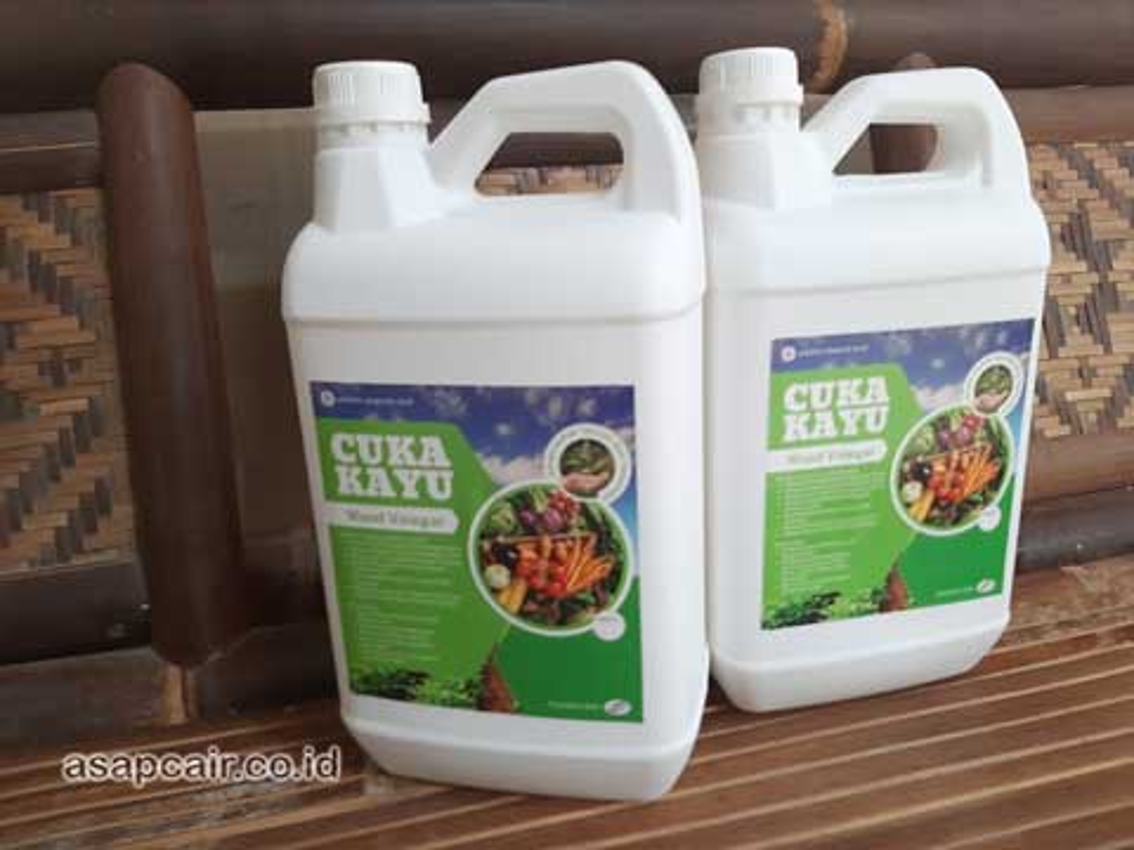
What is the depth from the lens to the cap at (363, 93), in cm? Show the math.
Edges: (313, 93), (423, 91)
True size across the view ≈ 4.9 cm
Apparent size = √((423 - 313)² + (93 - 91)²) = 110 px
Focal length ≈ 880 px
Depth = focal length · true size / apparent size = 880 · 4.9 / 110 = 39.2 cm
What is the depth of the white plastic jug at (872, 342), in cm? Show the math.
Edges: (789, 49), (806, 705)
True size across the view ≈ 36.2 cm
Apparent size = √((806 - 789)² + (705 - 49)²) = 656 px
Depth = focal length · true size / apparent size = 880 · 36.2 / 656 = 48.6 cm
